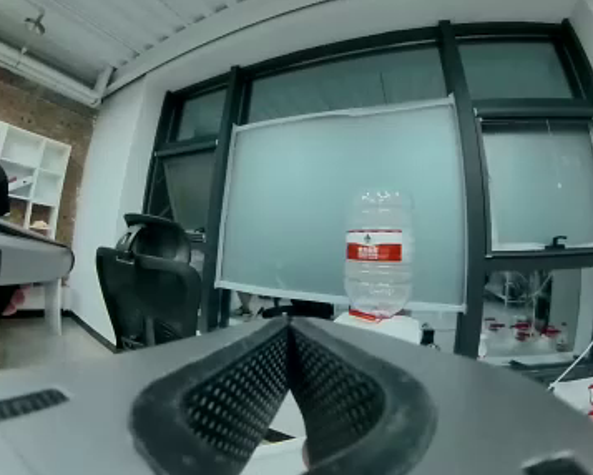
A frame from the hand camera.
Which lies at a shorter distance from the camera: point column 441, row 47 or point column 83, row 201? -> point column 441, row 47
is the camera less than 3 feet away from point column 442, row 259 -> no
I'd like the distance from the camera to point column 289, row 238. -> 5.2 feet
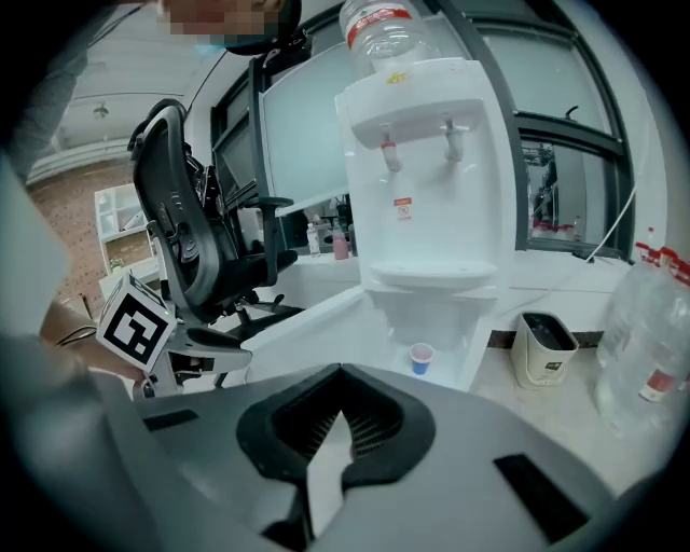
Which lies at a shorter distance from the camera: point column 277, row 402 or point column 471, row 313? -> point column 277, row 402
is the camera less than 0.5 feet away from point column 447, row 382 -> no
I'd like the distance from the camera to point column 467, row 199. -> 0.7 feet
